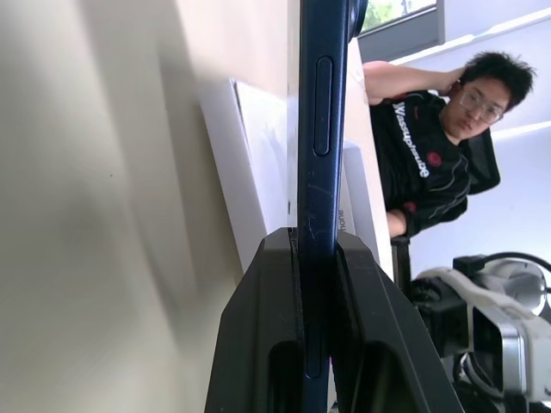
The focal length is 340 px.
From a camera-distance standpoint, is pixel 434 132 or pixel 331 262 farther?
pixel 434 132

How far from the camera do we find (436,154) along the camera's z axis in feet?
3.324

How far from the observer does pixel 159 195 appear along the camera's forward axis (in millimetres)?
152

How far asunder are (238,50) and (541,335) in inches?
10.16

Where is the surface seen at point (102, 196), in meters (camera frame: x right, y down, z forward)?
(-0.065, -0.004, 0.127)

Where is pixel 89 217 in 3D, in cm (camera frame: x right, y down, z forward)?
(-6.7, 0.3, 12.1)

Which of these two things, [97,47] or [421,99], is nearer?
[97,47]

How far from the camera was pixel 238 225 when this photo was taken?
178 mm

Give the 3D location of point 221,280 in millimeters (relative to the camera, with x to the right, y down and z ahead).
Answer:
(-28, 38, 178)

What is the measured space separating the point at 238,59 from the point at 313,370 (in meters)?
0.216

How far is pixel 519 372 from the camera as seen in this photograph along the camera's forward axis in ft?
0.614

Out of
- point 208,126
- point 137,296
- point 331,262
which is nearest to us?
point 331,262

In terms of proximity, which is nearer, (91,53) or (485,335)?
(91,53)

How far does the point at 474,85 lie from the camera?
0.976 m

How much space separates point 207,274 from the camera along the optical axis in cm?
17.0

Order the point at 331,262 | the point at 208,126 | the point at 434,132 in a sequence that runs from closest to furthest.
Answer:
the point at 331,262 → the point at 208,126 → the point at 434,132

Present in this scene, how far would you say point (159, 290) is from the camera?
14.3 centimetres

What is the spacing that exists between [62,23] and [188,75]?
0.068m

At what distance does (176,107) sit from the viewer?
17.3cm

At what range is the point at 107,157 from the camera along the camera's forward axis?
13.2cm

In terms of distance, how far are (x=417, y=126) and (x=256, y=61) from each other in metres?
0.878

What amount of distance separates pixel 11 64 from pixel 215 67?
4.74 inches
